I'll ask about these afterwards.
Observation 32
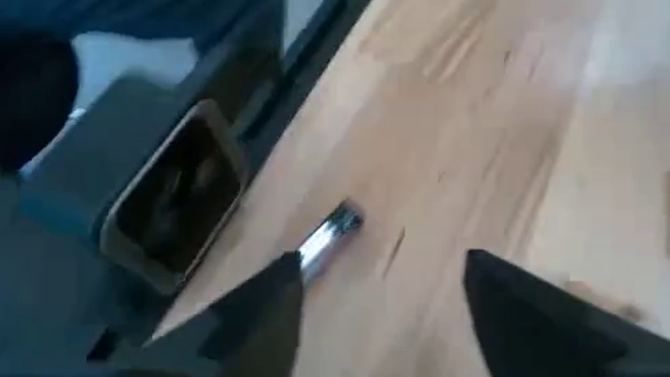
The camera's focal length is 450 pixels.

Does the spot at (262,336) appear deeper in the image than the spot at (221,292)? No
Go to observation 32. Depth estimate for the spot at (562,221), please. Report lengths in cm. 14.5
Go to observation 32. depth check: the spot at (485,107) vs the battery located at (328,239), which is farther spot at (485,107)
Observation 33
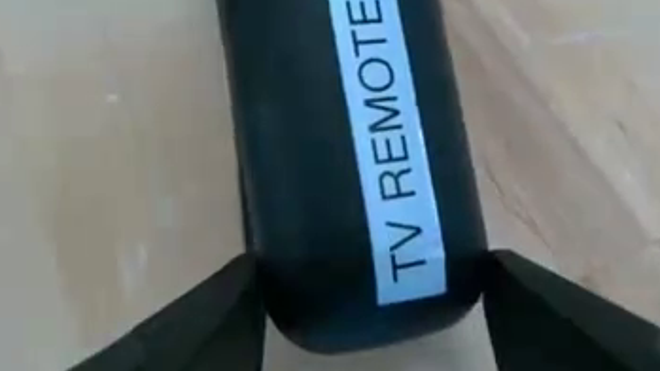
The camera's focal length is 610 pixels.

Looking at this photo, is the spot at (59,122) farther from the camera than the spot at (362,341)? Yes
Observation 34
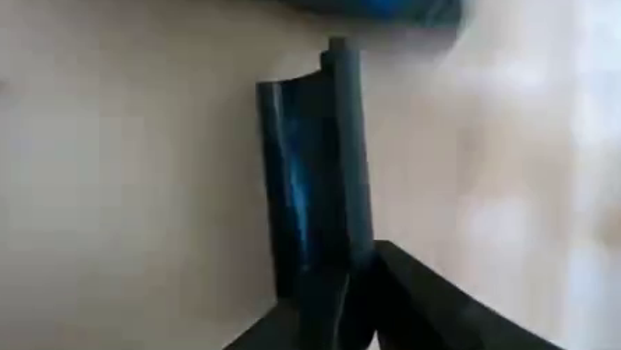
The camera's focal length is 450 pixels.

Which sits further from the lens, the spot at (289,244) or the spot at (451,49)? spot at (451,49)
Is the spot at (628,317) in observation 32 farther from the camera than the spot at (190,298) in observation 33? Yes
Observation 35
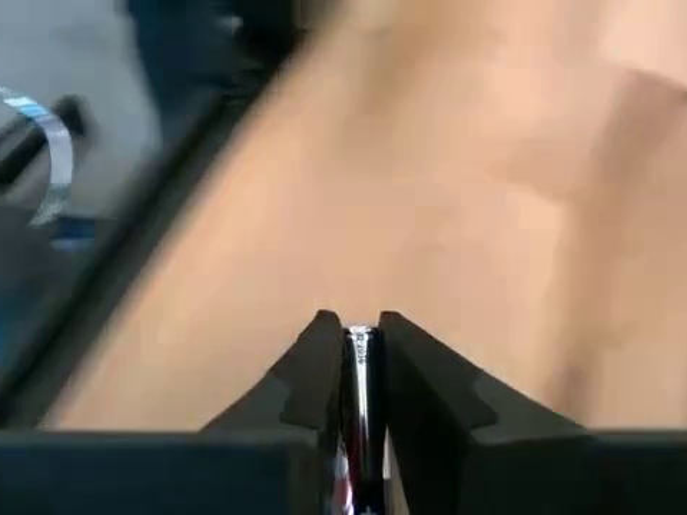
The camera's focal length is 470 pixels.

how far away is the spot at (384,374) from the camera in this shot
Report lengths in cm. 9.6
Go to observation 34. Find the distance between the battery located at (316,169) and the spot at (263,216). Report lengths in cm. 2.6
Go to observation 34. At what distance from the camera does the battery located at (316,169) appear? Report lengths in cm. 10.3
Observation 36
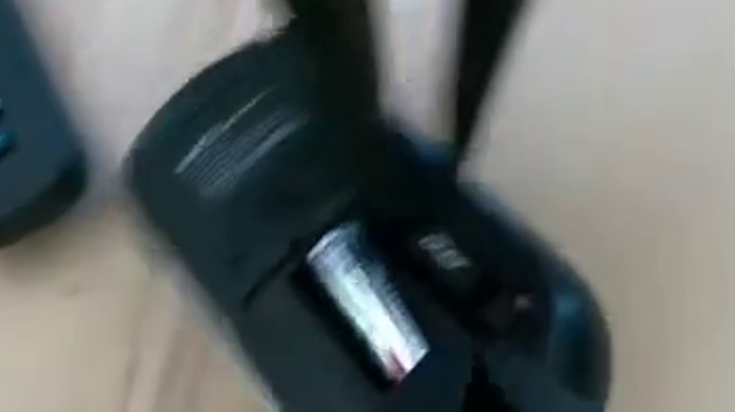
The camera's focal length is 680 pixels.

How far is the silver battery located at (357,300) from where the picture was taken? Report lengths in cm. 12.0
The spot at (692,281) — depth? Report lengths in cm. 14.1
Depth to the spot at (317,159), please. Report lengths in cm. 13.5
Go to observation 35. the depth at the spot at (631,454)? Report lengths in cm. 3.6
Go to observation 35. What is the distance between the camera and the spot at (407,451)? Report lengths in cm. 8.6
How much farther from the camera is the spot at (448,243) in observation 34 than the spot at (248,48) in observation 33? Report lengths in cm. 7.4
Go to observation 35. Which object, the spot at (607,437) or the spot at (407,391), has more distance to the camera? spot at (407,391)
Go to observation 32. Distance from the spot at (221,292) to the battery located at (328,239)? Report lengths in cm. 3.6
